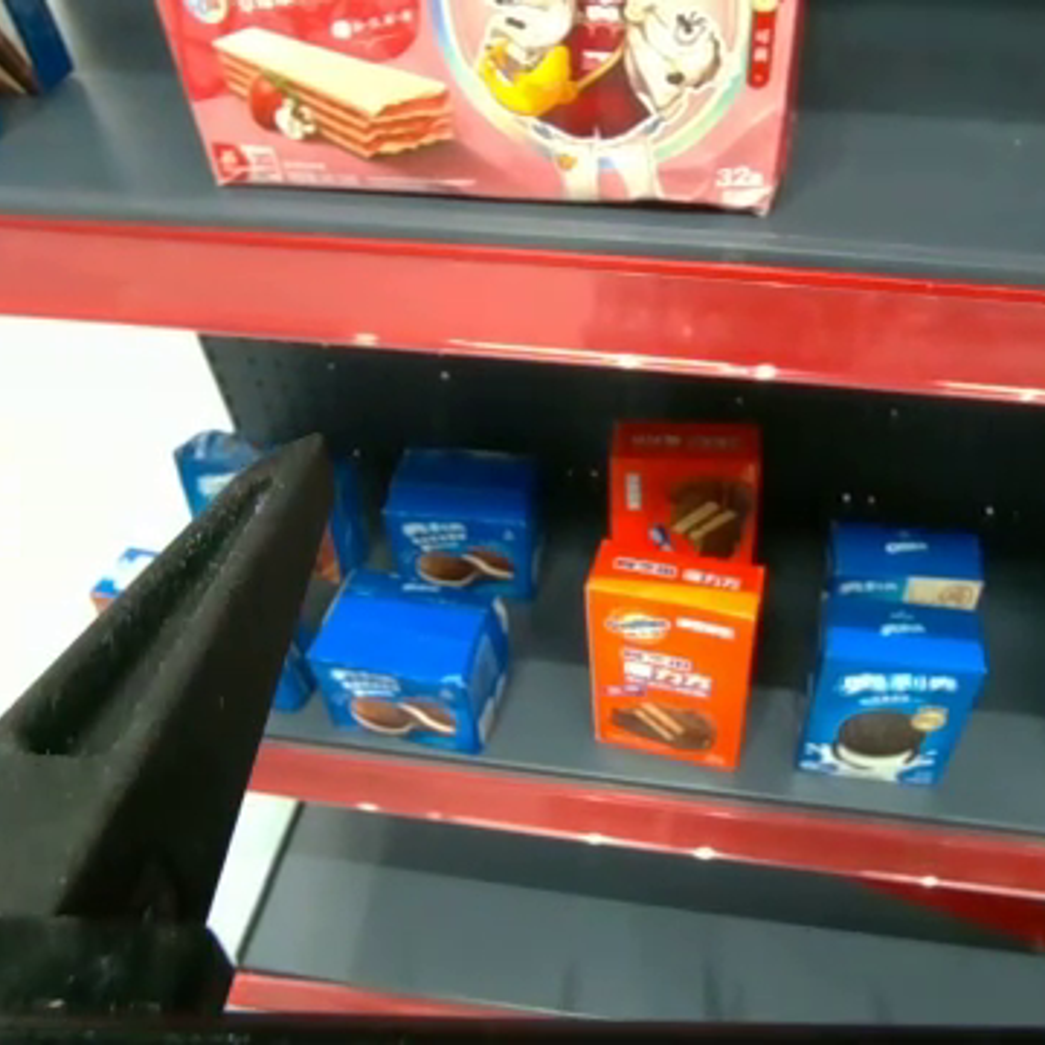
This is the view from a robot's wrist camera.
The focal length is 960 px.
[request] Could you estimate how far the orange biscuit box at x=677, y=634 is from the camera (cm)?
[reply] about 58.3 cm
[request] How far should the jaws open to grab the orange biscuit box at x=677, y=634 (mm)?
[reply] about 102 mm
